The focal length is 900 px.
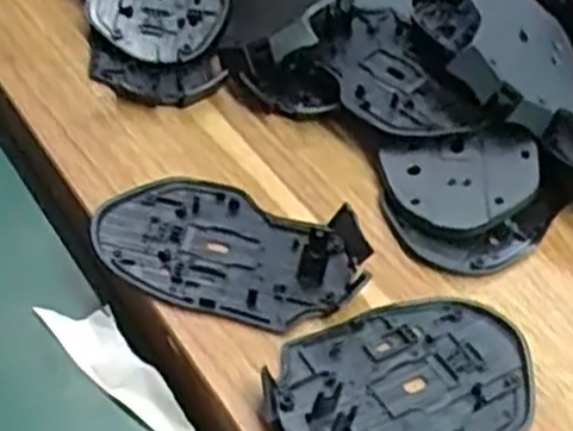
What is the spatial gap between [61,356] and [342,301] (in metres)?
0.120

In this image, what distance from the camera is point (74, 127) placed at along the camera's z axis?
0.435m

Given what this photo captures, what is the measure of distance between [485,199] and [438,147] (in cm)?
3.9

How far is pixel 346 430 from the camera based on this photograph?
0.334m

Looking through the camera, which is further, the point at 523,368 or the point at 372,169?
the point at 372,169

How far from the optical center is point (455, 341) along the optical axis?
0.376 m

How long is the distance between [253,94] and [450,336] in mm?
163

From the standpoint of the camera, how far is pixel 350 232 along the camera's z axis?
1.321 feet

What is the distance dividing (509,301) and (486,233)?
0.038 metres

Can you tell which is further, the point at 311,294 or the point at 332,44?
the point at 332,44

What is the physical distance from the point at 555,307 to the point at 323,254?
10.6 cm

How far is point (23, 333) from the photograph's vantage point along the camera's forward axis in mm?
380

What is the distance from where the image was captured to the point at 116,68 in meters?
0.465

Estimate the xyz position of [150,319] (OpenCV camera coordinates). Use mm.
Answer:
(-55, 43, 365)

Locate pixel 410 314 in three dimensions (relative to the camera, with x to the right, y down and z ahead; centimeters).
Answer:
(5.2, 4.2, 38.3)

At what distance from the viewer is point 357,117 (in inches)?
17.98

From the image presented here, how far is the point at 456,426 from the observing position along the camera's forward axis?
13.67 inches

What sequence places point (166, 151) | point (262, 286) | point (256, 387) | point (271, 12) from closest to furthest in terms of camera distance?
1. point (256, 387)
2. point (262, 286)
3. point (166, 151)
4. point (271, 12)

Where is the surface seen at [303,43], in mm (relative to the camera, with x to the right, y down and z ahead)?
(8, -88, 467)

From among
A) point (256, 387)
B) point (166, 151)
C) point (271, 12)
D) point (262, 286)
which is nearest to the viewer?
point (256, 387)

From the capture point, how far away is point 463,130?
0.452 meters

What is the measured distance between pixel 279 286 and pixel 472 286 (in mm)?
88
